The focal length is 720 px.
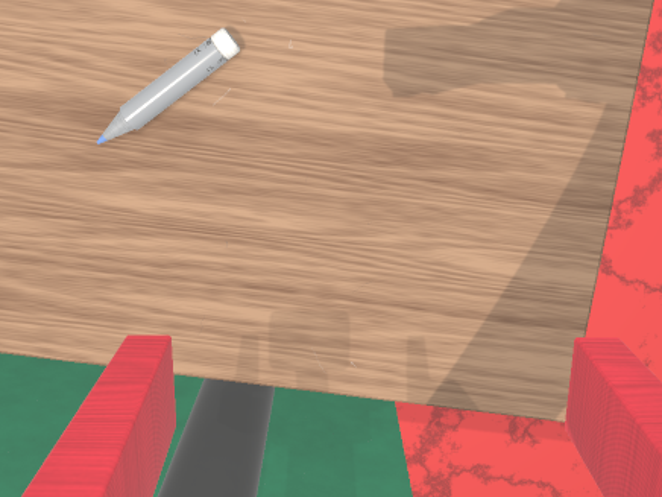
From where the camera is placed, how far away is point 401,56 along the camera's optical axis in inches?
15.11

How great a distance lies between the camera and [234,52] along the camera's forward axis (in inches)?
14.65

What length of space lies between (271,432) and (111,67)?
0.78m

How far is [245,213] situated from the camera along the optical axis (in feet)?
1.33

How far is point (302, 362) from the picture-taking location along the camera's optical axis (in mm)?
427

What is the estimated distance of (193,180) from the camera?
1.313 ft

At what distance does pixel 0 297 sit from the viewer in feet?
1.37

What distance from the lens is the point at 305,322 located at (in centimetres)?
42.1

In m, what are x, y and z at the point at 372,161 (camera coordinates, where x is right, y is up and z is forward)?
(0.023, 0.048, 0.398)

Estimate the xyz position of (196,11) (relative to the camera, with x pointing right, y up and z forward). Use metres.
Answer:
(-0.072, 0.126, 0.377)

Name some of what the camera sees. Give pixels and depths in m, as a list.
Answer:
- marker (172, 84): 0.372 m

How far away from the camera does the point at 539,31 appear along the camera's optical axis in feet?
1.25
